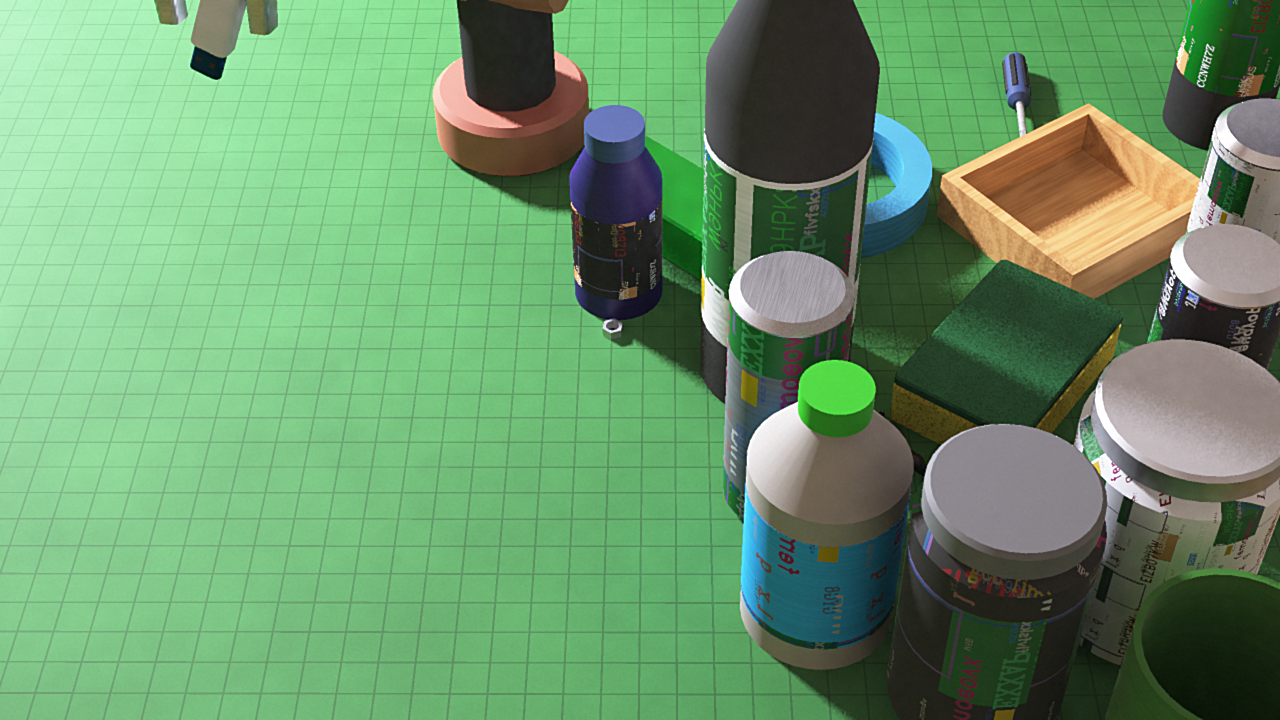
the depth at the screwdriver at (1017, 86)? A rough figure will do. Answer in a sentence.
The camera is separated from the screwdriver at (1017, 86) by 105 cm.
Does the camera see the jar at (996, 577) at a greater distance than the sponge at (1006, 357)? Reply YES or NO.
NO
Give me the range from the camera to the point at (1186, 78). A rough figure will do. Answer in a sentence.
From the lens, the point at (1186, 78) is about 101 cm away.
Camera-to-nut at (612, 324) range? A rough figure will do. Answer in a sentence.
The nut at (612, 324) lies at roughly 92 cm from the camera.
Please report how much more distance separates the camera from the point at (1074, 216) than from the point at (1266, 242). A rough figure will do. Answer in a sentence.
The depth offset of the point at (1074, 216) relative to the point at (1266, 242) is 21 cm.
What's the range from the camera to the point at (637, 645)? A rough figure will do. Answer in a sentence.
From the viewpoint of this photo, the point at (637, 645) is 78 cm away.
